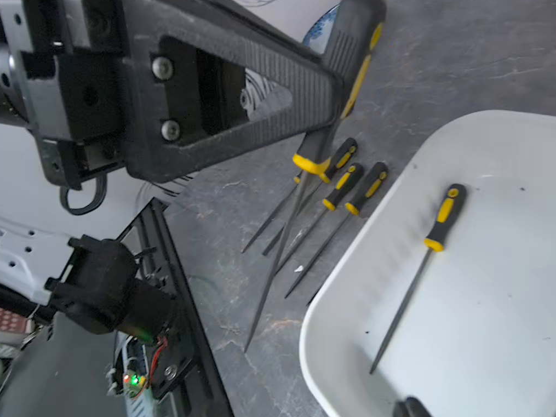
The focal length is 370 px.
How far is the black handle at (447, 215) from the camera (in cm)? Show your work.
True size: about 6.0 cm
Edges: (432, 249), (461, 185)
Size in pixels = sqrt((461 - 432)^2 + (249 - 185)^2) = 70 px
Depth = focal length * true size / size in pixels = 370 * 6.0 / 70 = 31.7 cm
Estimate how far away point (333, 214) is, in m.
0.433
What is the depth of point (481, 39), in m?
0.442
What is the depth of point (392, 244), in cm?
31.6
